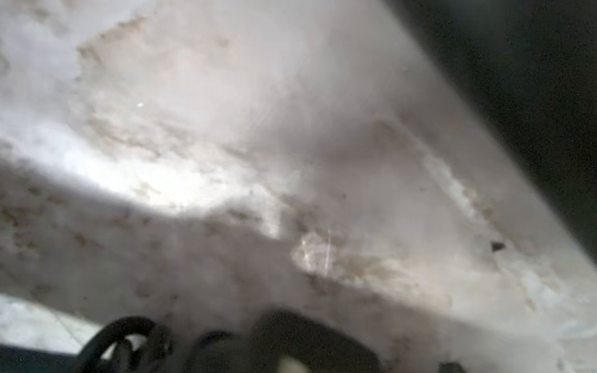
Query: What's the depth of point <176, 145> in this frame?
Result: It's roughly 10.6 cm from the lens.
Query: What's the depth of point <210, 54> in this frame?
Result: It's roughly 9.5 cm from the lens.
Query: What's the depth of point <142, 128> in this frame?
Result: It's roughly 10.6 cm from the lens.
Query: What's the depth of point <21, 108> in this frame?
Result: It's roughly 10.9 cm from the lens.
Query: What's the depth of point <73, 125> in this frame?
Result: It's roughly 10.8 cm from the lens.
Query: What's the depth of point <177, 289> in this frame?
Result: It's roughly 12.7 cm from the lens.
